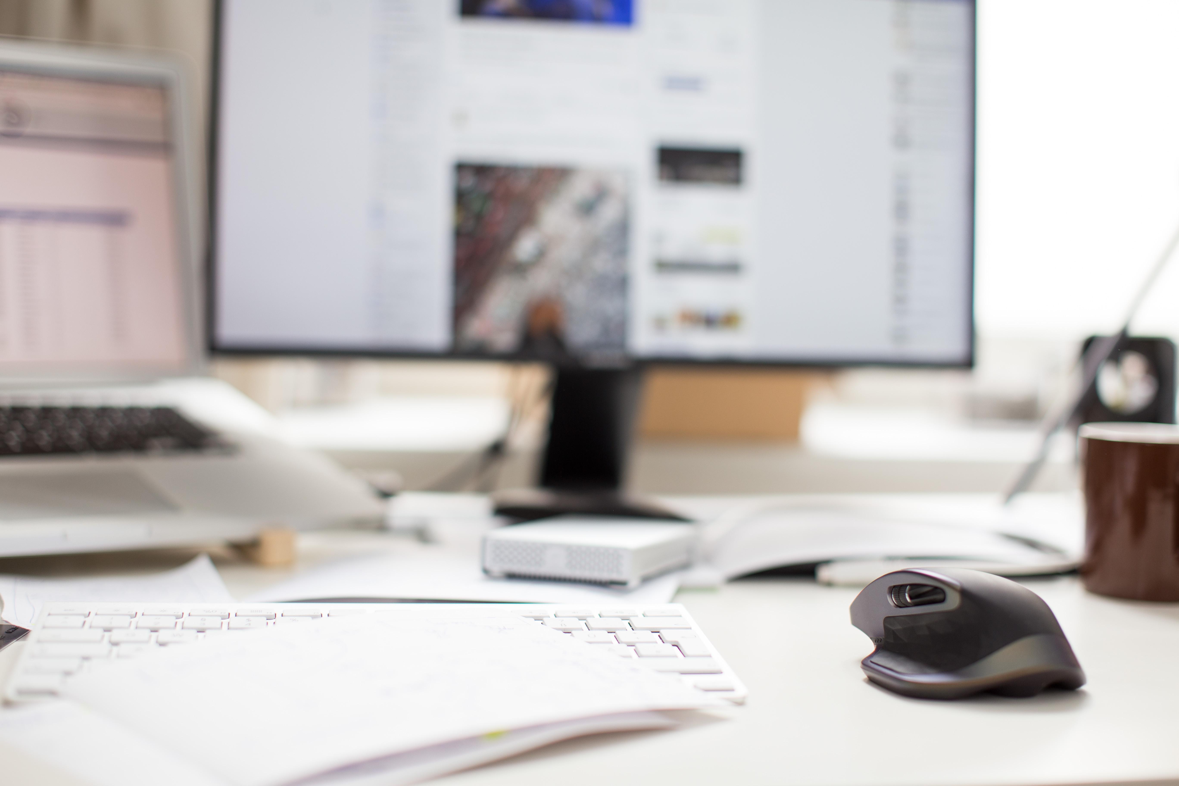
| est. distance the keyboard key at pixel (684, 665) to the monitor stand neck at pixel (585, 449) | 38 centimeters |
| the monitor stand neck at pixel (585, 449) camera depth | 85 centimeters |
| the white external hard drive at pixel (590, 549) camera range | 62 centimeters |
